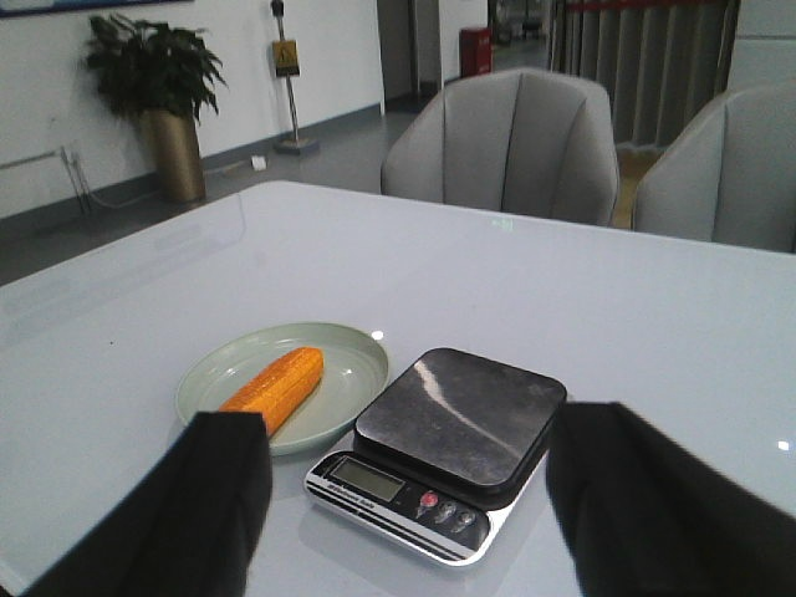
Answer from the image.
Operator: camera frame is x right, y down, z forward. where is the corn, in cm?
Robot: [-10.3, 9.3, 52.9]
